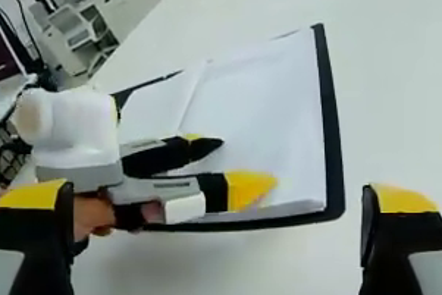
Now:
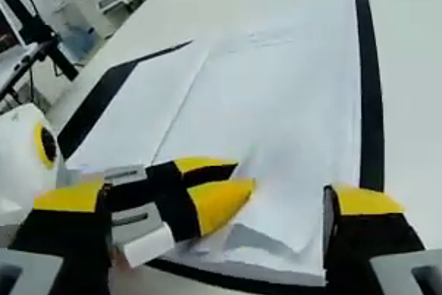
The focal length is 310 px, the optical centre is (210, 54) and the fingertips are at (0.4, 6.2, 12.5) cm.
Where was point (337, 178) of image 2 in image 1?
[307, 181]
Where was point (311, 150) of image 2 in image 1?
[287, 158]
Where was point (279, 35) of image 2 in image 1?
[256, 64]
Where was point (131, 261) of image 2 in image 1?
[168, 218]
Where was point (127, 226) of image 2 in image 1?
[170, 188]
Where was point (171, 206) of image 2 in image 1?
[208, 182]
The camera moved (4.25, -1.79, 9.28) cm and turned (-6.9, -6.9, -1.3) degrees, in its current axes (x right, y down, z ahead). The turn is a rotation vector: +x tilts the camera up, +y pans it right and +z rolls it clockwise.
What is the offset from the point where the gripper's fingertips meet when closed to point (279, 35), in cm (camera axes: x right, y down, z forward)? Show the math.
In image 1: (256, 64)
Lens distortion: too large to triangulate
Depth ≈ 34.0 cm
Right of the camera = (x - centre x) * depth / focal length = (279 - 210) * 34.0 / 310 = 7.6 cm
Down from the camera = (y - centre y) * depth / focal length = (35 - 54) * 34.0 / 310 = -2.1 cm
Offset = (right, down, depth) - fingertips = (7.6, -2.1, 34.0) - (0.4, 6.2, 12.5) = (7.2, -8.3, 21.5) cm
If I closed now, would that point be between the fingertips? no
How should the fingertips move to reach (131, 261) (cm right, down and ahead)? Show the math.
In image 1: (168, 218)
Lens distortion: too large to triangulate
Depth ≈ 13.8 cm
Right of the camera ≈ -4.3 cm
Down from the camera ≈ 11.4 cm
Offset = (right, down, depth) - fingertips = (-4.3, 11.4, 13.8) - (0.4, 6.2, 12.5) = (-4.7, 5.2, 1.3) cm
If I closed now, would that point be between the fingertips? no
